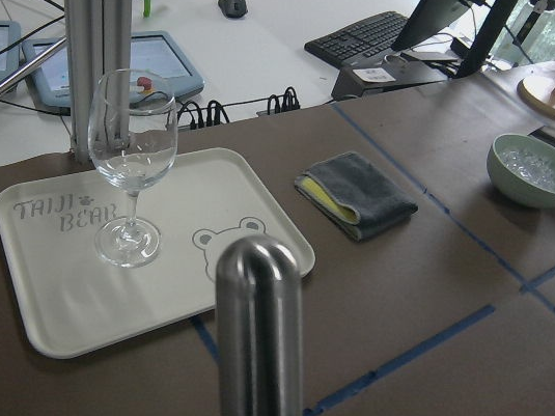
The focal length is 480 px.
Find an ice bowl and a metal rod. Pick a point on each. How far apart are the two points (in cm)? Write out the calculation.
Ice bowl: pixel (522, 164), depth ≈ 70.9 cm
Metal rod: pixel (259, 301), depth ≈ 11.9 cm
Difference in the image plane ≈ 43.1 cm
Depth difference = 70.9 − 11.9 = 59.0 cm
Total distance = √(difference in the image plane² + depth difference²) = √(43.1² + 59.0²) = 73.1 cm
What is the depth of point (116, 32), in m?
0.500
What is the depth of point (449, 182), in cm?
69.2
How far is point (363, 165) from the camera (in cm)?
68.1
